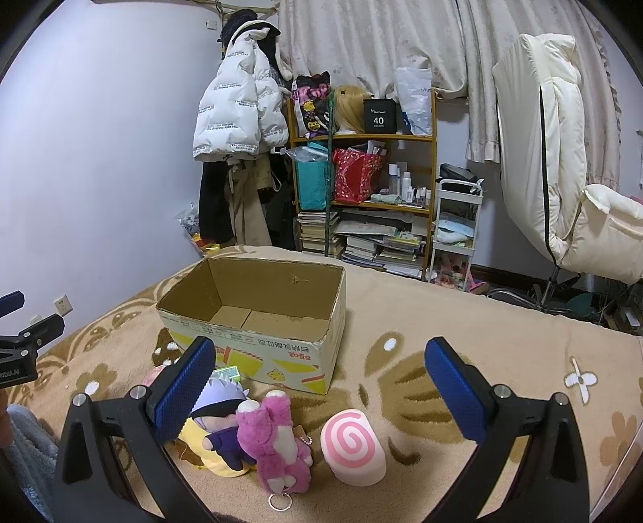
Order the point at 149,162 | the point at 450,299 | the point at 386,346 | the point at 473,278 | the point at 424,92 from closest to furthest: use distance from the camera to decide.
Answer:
the point at 386,346
the point at 450,299
the point at 424,92
the point at 149,162
the point at 473,278

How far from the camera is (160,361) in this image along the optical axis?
334 mm

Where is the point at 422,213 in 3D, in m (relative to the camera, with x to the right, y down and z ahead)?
(0.470, -0.245, 1.058)

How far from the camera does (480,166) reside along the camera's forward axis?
38.88 inches

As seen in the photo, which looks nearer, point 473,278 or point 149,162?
point 149,162

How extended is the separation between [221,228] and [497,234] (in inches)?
58.64

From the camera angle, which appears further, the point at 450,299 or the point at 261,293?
the point at 450,299

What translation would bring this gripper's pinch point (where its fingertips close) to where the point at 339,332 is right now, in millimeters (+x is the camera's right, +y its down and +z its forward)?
(25, 56, 211)

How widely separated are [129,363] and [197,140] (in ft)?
2.968

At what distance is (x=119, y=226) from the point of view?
960 mm

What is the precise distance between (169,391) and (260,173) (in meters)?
1.298

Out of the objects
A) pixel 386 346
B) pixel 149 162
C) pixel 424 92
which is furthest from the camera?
pixel 149 162

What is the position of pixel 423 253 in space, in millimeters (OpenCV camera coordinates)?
(501, -68, 1137)

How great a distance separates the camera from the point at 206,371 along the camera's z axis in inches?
3.61

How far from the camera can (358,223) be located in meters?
1.220

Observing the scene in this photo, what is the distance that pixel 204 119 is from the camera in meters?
0.844

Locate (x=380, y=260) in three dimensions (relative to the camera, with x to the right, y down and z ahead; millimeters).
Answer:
(300, -33, 1222)

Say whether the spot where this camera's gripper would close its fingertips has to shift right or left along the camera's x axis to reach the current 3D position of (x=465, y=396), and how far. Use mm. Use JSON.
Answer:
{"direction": "right", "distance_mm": 48}

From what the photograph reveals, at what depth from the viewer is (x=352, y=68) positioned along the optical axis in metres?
0.990

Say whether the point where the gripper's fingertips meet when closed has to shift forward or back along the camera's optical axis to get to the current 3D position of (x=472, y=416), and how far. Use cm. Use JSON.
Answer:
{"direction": "back", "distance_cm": 7.0}

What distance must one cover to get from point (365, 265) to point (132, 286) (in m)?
1.284

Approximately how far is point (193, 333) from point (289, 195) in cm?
116.5

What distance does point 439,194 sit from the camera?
90.1 cm

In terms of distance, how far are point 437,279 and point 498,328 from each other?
0.811 metres

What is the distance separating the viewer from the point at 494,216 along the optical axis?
1.055 metres

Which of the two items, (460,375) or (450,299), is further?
(450,299)

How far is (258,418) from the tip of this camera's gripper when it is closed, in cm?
11.5
